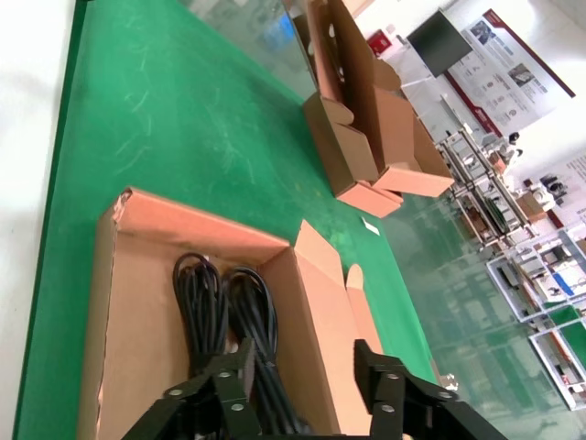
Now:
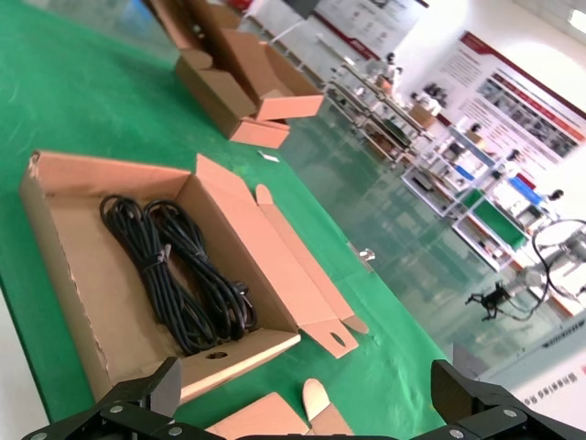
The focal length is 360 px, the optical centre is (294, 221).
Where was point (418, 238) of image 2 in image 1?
[485, 334]
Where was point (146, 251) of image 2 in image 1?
[208, 344]
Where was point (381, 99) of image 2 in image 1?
[490, 176]
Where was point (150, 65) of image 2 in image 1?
[281, 96]
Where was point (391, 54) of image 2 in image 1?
[516, 134]
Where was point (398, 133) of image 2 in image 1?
[498, 216]
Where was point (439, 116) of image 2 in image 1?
[549, 213]
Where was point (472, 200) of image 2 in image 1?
[562, 317]
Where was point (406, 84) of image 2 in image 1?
[522, 169]
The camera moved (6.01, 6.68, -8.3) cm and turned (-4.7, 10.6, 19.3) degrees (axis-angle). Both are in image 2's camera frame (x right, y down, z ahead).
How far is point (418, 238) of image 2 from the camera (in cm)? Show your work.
Same point in image 1: (485, 334)
Lens distortion: small
With the camera's turn undone = (485, 334) rotated by (4.7, -10.6, -19.3) degrees = (424, 243)
Parallax in x = 424 - 418 = 6 px, too small to triangulate
Estimated depth ≈ 354.9 cm
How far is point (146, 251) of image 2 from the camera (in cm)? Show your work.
Same point in image 1: (208, 344)
Lens distortion: small
With the camera's turn undone = (208, 344) rotated by (4.7, -10.6, -19.3) degrees = (181, 351)
Parallax in y = 351 - 251 = 100 px
Pixels from centre = 351 - 221 = 130 px
Depth = (focal length · move down - pixels from centre · move ahead) / parallax = (360 · 6.68 - 130 · (-8.3)) / 100 = (2404.8 - (-1079)) / 100 = 3483.8 / 100 = 34.8 cm
